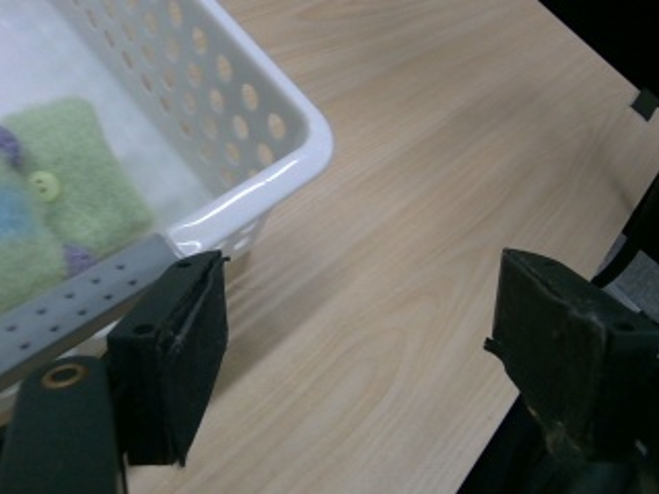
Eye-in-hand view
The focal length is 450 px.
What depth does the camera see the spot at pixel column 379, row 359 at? 20.3 centimetres
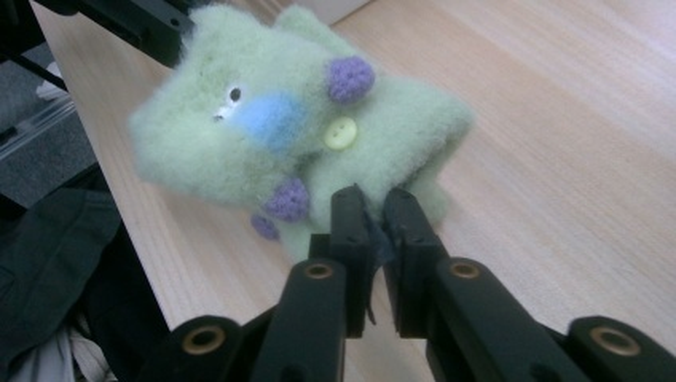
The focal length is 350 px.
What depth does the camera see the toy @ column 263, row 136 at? 10.7 centimetres
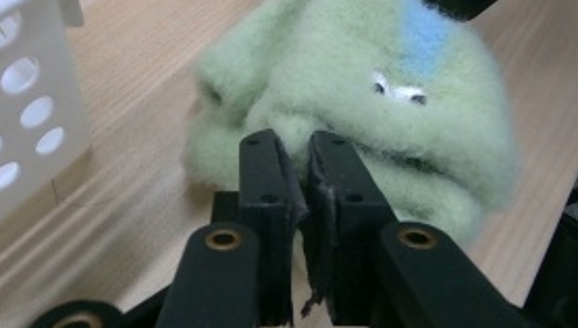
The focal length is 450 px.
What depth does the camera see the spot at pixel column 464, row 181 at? 10.1 centimetres
